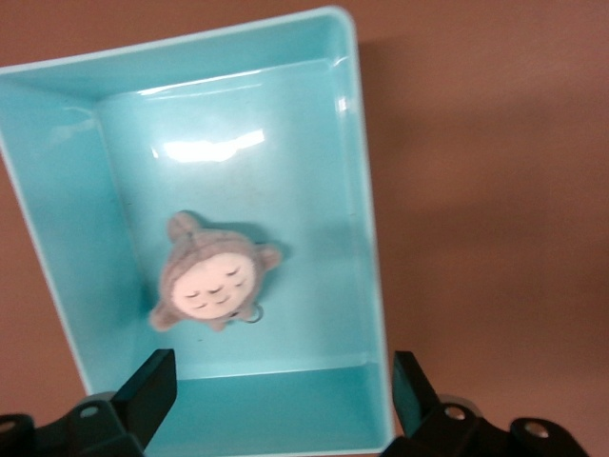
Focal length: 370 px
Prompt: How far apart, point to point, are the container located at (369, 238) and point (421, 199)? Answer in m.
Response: 0.113 meters

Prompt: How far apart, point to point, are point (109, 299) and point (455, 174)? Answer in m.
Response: 0.329 meters

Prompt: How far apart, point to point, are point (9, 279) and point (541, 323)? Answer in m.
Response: 0.545 meters

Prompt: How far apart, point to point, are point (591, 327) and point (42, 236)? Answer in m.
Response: 0.490 meters

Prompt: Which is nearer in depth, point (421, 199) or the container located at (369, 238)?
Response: the container located at (369, 238)

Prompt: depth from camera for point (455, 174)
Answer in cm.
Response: 32.7 centimeters

